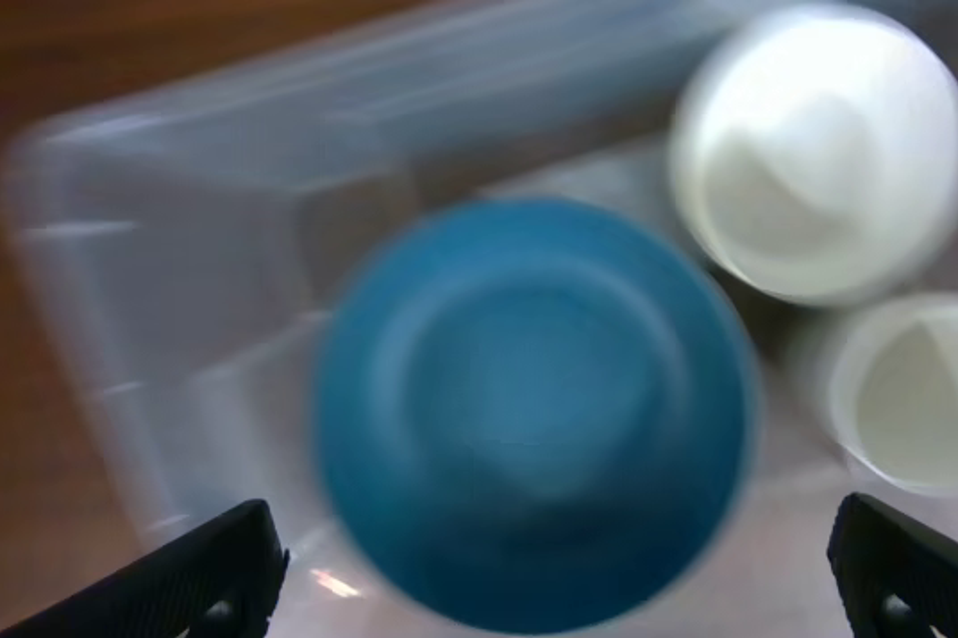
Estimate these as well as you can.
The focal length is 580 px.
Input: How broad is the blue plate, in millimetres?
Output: 202mm
